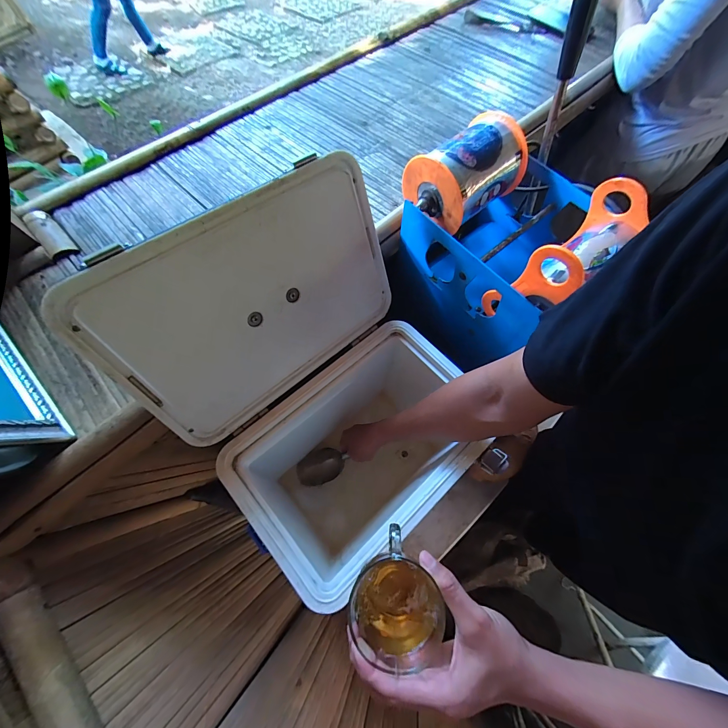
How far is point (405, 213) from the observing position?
47.3 centimetres

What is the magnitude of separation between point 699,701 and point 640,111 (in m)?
1.102

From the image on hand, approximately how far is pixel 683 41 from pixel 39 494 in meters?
1.298

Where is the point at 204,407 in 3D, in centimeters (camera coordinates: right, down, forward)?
(-20.5, 5.5, 40.0)

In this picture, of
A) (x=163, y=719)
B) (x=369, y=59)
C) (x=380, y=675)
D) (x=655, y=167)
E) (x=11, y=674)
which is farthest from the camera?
(x=655, y=167)

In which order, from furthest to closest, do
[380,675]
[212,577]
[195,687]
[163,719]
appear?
[212,577], [195,687], [163,719], [380,675]

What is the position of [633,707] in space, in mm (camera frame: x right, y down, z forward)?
(211, 269, 244)

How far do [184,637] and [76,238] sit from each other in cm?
64.9

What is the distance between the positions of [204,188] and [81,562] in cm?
61.5

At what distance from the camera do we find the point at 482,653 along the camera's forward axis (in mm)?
251

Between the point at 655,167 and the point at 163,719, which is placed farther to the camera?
the point at 655,167

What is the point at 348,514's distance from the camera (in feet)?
2.085

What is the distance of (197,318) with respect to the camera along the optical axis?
1.159 ft

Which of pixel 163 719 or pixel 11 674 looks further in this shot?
pixel 163 719

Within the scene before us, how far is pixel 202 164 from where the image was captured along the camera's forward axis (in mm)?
605

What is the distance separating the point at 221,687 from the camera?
0.430 meters

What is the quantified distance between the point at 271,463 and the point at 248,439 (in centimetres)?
22.8

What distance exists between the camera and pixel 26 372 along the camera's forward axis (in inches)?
15.88

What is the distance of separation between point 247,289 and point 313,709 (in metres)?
0.660

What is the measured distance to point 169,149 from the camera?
615mm

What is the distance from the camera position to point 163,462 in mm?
499

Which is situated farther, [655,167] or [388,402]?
[655,167]

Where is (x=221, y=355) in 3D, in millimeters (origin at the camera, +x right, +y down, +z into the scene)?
(-177, -11, 389)
